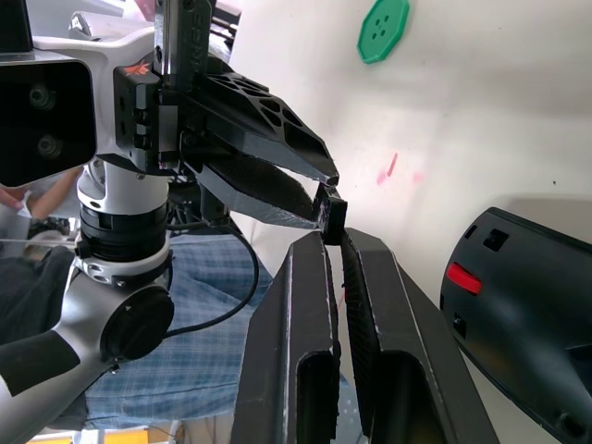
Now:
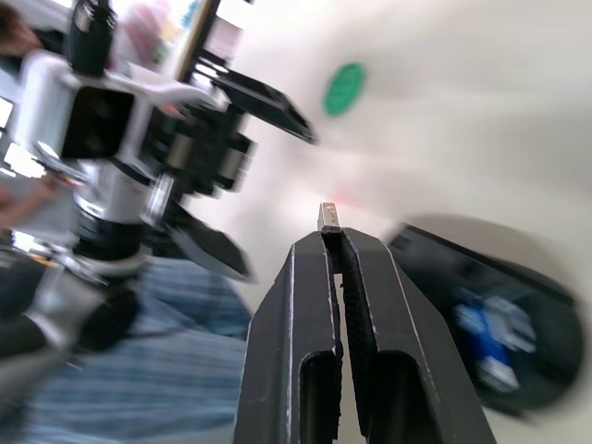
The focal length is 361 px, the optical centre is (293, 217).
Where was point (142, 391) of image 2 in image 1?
[190, 373]
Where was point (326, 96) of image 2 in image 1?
[359, 40]
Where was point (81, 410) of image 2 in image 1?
[134, 395]
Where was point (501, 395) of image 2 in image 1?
out of view
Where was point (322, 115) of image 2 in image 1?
[356, 65]
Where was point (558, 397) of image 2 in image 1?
out of view
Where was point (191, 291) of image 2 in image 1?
[227, 267]
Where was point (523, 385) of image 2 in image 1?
out of view
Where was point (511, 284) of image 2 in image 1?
out of view
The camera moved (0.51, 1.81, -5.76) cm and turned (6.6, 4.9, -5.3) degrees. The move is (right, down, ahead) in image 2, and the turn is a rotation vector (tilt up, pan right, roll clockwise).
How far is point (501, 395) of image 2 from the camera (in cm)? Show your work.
Same point in image 1: out of view, so can't triangulate
Depth by eye ≈ 13.6 cm
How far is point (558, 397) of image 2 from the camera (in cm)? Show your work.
Same point in image 1: out of view, so can't triangulate
Depth by eye ≈ 12.8 cm
